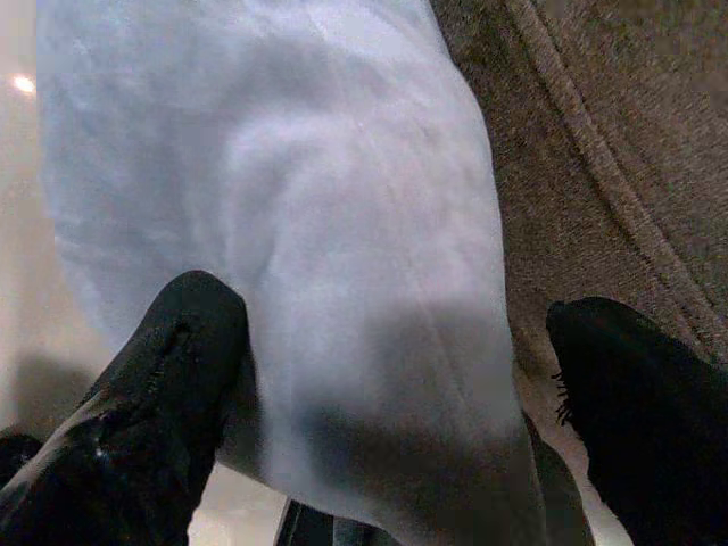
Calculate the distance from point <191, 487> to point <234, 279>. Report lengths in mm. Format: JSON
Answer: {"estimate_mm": 38}
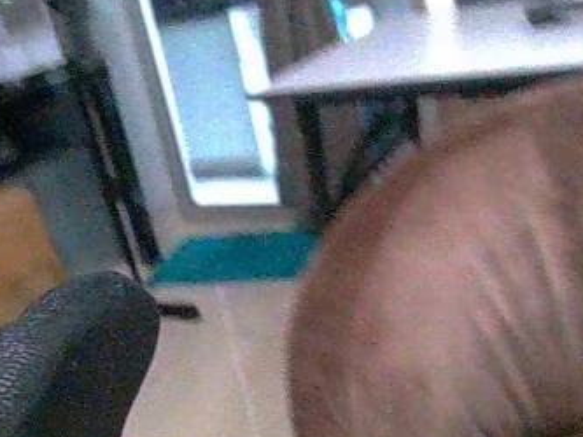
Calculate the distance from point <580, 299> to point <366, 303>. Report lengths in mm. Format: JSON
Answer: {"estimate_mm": 231}
